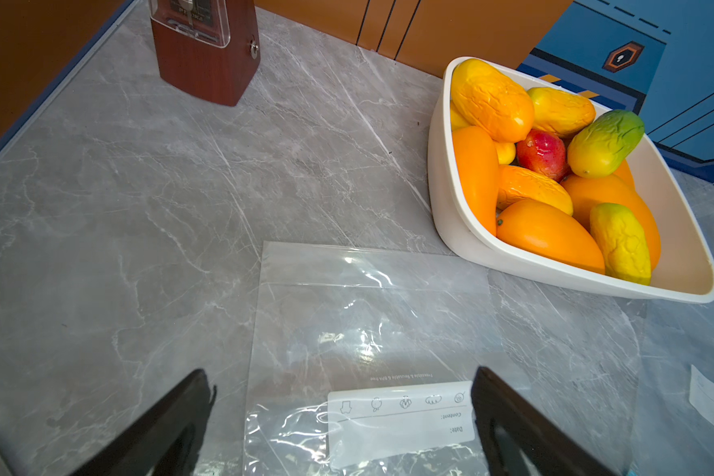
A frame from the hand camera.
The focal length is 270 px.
[request] What translation of the gripper, in its own frame, lands the fingertips on the mango at (603, 144), in centimeters? Just the number. Count right and down and forward as positive.
[reply] (31.2, -2.6, 26.9)
[request] L/R offset to the yellow fruit at (616, 229) from the tips, in centimeters? Just the number. Count right as positive.
[reply] 31.4
